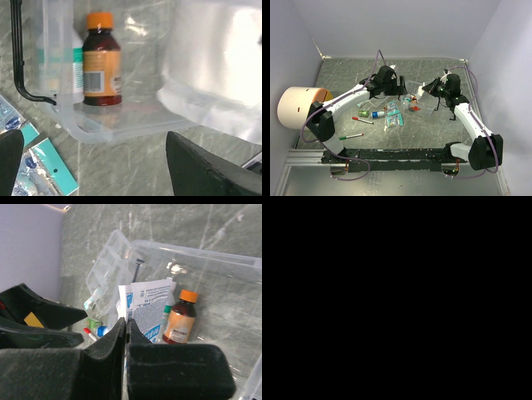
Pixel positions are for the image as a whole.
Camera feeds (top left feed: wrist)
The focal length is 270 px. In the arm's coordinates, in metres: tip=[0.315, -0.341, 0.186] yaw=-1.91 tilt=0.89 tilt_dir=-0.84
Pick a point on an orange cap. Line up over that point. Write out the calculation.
Orange cap: pixel (99, 20)
Where the gripper would land: (72, 124)
Offset right in the image ≈ 0.065 m
Offset up in the image ≈ 0.090 m
Image right, in the arm's axes = (cos(yaw), sin(yaw)) = (cos(-1.91), sin(-1.91)) = (-0.333, -0.943)
Image up, in the arm's axes = (-sin(yaw), cos(yaw)) = (0.943, -0.333)
Move = offset right × image right + offset up × image up = 0.065 × (-0.333, -0.943) + 0.090 × (0.943, -0.333) = (0.063, -0.091) m
Target = tip + move = (0.315, -0.341) + (0.063, -0.091) = (0.378, -0.432) m
Length of the move = √(0.063² + (-0.091)²) = 0.111 m
Lined up already (within 0.02 m)? 0.111 ≥ 0.02, so no
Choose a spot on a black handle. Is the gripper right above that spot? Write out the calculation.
Black handle: pixel (16, 42)
Where the gripper would land: (72, 124)
Offset right in the image ≈ -0.014 m
Offset up in the image ≈ 0.067 m
Image right, in the arm's axes = (cos(yaw), sin(yaw)) = (cos(-1.91), sin(-1.91)) = (-0.333, -0.943)
Image up, in the arm's axes = (-sin(yaw), cos(yaw)) = (0.943, -0.333)
Move = offset right × image right + offset up × image up = -0.014 × (-0.333, -0.943) + 0.067 × (0.943, -0.333) = (0.068, -0.009) m
Target = tip + move = (0.315, -0.341) + (0.068, -0.009) = (0.383, -0.350) m
Length of the move = √(0.068² + (-0.009)²) = 0.069 m
Lined up (within 0.02 m)? 0.069 ≥ 0.02, so no
